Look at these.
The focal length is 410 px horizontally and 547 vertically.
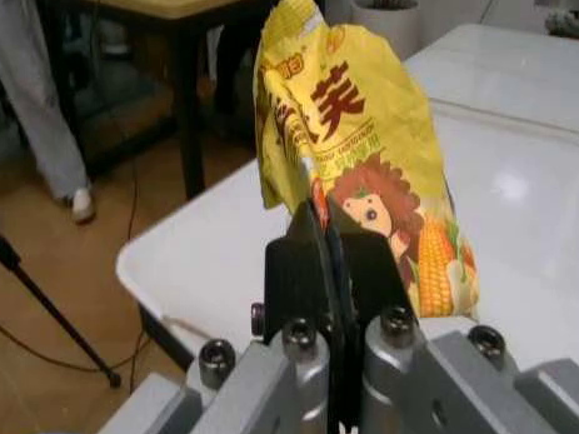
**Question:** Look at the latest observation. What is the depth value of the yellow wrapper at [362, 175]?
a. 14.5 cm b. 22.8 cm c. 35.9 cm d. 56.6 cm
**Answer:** a

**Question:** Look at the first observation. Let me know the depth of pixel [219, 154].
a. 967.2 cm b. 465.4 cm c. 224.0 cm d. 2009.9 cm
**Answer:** c

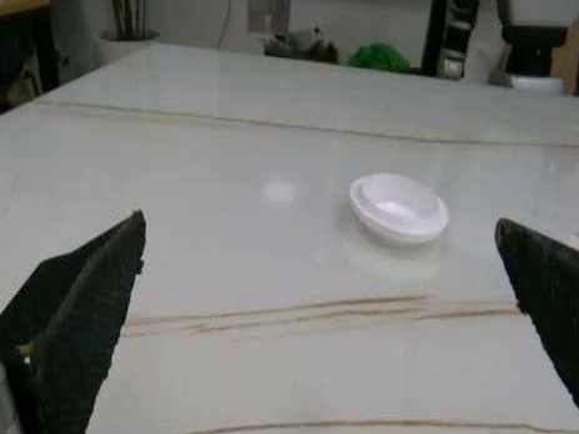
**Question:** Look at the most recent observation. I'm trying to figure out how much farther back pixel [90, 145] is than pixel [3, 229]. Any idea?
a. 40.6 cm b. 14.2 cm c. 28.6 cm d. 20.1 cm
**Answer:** b

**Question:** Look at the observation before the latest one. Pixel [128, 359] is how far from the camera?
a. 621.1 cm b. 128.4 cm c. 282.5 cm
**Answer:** b

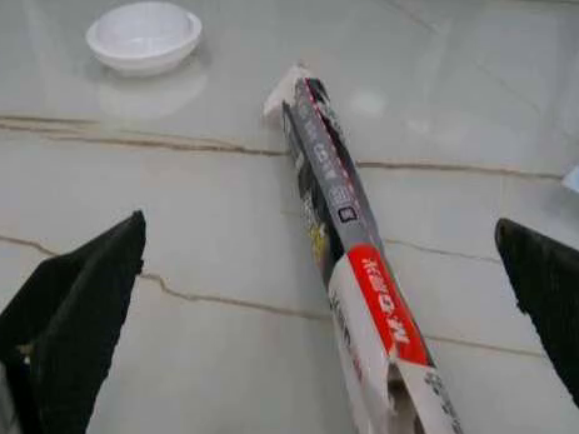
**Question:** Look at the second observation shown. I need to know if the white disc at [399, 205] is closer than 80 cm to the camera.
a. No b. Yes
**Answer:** b

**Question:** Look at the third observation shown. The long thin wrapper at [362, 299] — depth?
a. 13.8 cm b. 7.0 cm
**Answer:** a

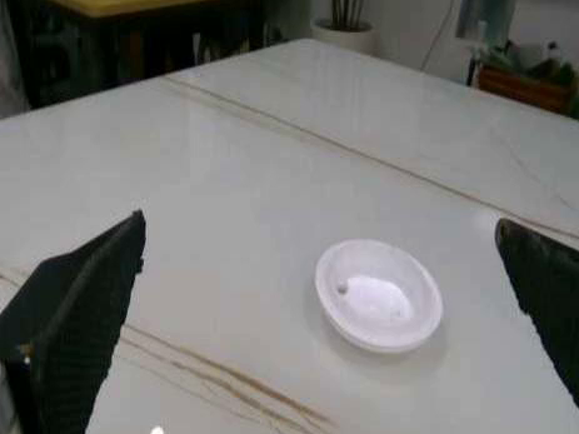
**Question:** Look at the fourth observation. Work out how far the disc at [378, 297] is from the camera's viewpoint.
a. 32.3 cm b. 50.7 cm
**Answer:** a

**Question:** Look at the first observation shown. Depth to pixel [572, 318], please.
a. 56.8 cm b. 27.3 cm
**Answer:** b

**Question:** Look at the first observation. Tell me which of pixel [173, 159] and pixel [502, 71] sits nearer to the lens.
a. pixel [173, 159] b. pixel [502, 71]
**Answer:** b

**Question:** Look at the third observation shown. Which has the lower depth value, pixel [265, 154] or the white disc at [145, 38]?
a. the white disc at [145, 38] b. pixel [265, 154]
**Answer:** b

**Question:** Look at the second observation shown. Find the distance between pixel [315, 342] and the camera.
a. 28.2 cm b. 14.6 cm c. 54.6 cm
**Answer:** a

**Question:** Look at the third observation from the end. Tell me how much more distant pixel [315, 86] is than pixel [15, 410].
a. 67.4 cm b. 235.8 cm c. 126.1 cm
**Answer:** a

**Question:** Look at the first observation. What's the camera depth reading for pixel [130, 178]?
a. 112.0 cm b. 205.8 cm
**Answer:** b

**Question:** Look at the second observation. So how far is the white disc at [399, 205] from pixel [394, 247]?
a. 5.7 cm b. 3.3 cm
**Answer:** a

